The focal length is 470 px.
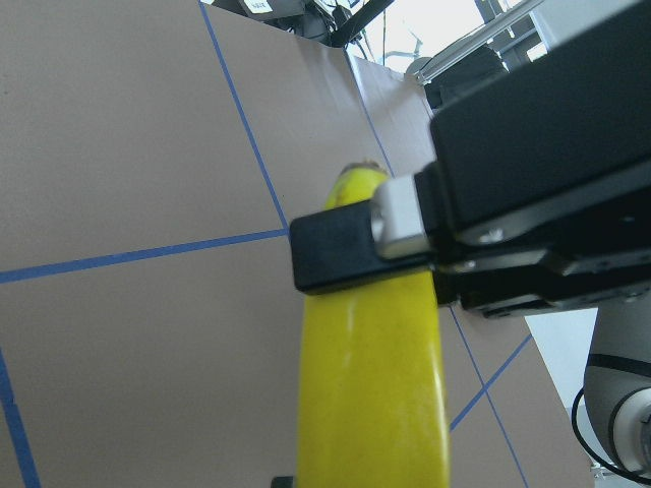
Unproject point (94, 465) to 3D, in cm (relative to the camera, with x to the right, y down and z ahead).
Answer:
(-19.6, 18.5, 39.8)

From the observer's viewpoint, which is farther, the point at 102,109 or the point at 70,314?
the point at 102,109

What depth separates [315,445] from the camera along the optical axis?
0.403 ft

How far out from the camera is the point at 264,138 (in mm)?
740

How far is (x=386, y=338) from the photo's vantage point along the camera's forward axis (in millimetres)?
126

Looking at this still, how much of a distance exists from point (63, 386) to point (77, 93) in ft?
1.04

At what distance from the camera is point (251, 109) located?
0.74m

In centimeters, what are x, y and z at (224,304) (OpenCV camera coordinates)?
(-12.1, 6.9, 56.2)

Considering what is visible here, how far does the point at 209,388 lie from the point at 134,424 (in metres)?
0.09

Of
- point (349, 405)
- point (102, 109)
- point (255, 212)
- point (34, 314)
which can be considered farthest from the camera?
point (255, 212)

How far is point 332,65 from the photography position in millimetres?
1003

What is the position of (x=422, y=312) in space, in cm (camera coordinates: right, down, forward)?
(2.7, 1.8, 13.0)

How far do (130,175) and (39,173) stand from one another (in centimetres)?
9.6

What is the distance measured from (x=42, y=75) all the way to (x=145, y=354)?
12.33 inches

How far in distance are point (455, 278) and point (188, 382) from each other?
402 millimetres

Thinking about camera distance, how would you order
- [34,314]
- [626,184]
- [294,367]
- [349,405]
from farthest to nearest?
[294,367], [34,314], [349,405], [626,184]

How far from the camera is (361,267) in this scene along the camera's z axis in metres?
0.12

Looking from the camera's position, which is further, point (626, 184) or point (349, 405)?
point (349, 405)

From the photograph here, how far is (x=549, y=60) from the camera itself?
0.297 feet

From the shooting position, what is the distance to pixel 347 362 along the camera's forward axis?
12.5cm

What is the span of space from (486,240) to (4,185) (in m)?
0.47

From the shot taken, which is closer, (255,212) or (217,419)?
(217,419)

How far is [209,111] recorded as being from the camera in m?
0.67
